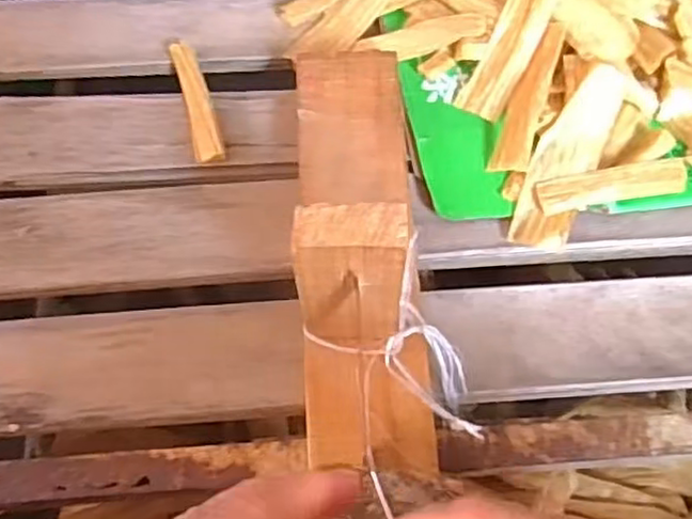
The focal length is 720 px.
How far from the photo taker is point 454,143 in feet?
1.36

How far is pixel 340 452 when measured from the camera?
32.4 cm

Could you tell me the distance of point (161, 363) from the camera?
0.36m

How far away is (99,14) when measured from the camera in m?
0.45

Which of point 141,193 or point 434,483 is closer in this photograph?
point 434,483

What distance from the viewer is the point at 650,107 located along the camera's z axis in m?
0.42

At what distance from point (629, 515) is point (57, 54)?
0.43 metres

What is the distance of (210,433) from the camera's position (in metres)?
0.55

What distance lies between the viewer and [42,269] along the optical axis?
380 mm

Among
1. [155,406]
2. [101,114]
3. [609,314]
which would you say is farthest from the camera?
[101,114]

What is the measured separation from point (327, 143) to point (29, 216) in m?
0.17

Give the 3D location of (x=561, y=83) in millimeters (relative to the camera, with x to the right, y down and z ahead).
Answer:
(121, -99, 412)

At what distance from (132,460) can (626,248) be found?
288 millimetres

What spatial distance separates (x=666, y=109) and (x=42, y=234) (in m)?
0.36

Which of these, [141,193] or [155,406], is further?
[141,193]

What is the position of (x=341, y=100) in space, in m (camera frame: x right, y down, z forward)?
(-0.003, -0.089, 0.404)

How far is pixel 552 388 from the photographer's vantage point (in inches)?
14.51

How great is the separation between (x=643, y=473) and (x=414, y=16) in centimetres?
30.7

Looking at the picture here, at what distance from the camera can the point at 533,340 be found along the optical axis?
0.38 metres

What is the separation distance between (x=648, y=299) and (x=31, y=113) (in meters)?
0.37

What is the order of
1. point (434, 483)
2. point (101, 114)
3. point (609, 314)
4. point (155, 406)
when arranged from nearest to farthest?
point (434, 483) < point (155, 406) < point (609, 314) < point (101, 114)

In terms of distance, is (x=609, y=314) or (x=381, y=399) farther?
(x=609, y=314)

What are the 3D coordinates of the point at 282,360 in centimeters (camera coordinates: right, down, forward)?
(-3.3, 5.2, 36.7)
